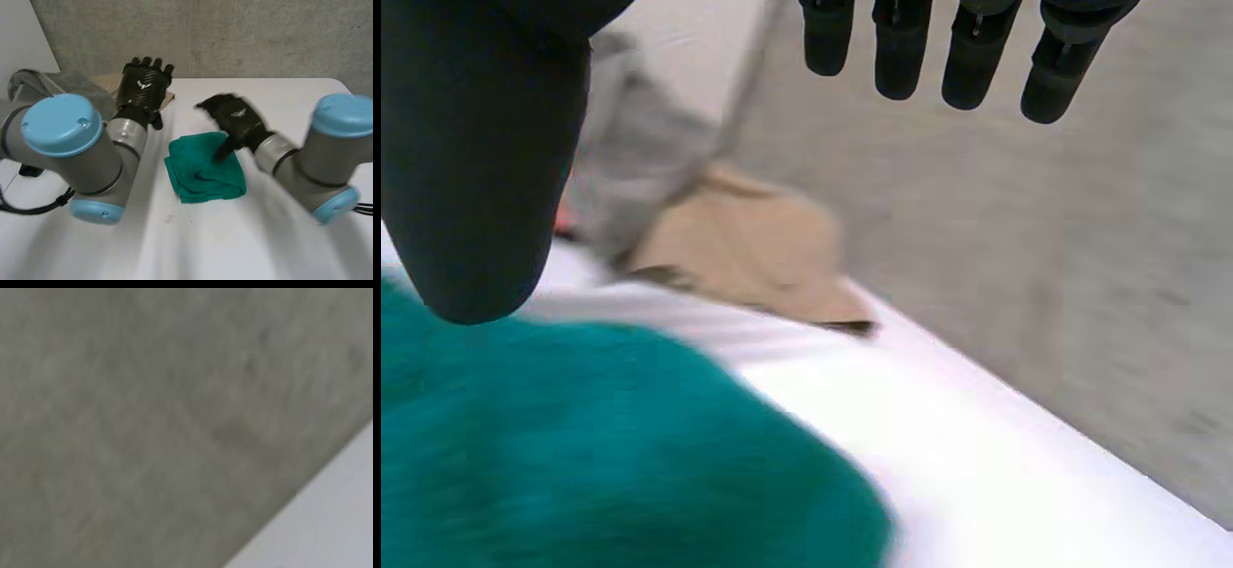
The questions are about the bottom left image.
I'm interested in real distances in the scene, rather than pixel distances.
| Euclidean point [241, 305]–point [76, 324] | 0.192 meters |
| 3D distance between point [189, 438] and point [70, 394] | 0.140 meters |
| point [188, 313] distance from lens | 0.647 meters |
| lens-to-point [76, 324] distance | 0.620 meters |
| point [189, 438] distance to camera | 0.649 meters |
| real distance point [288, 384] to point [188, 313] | 0.146 meters |
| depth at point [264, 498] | 0.670 meters |
